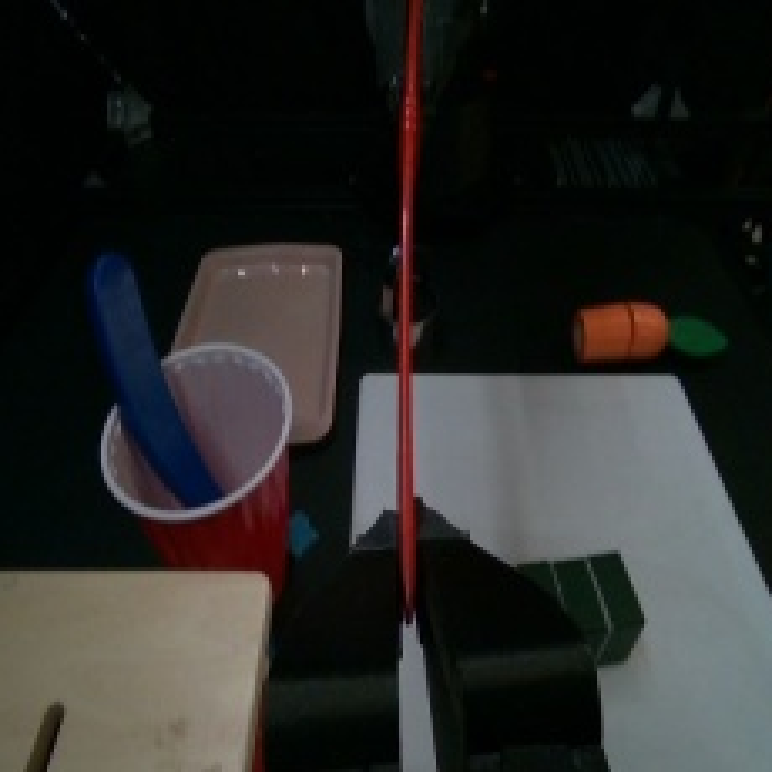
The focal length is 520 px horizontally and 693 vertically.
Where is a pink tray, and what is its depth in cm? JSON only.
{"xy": [283, 303], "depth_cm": 53.2}
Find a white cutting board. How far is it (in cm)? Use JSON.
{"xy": [713, 716], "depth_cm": 29.9}
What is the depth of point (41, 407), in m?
0.459
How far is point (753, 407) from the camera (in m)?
0.445
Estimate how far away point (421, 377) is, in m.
0.466
